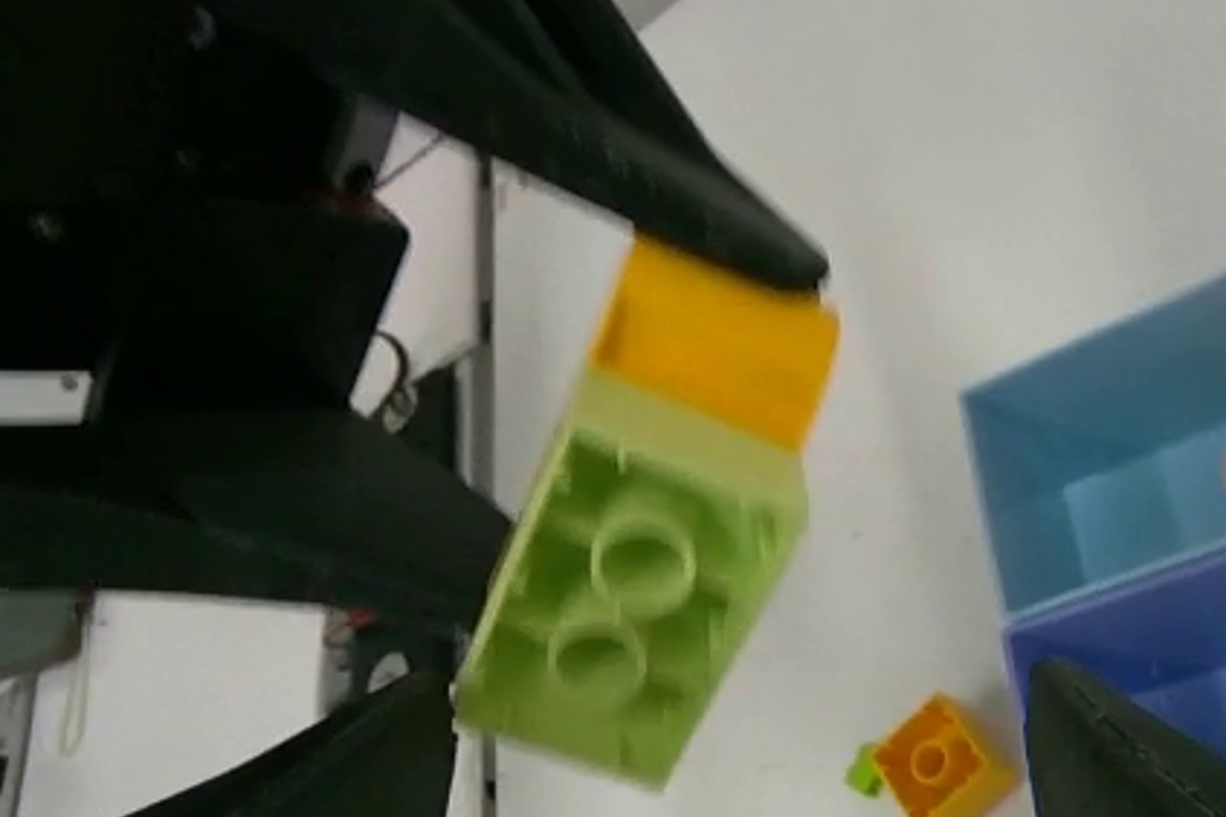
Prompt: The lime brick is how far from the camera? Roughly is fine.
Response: Around 6 inches

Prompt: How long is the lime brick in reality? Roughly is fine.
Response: Around 2 inches

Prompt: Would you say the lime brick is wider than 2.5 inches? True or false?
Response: False

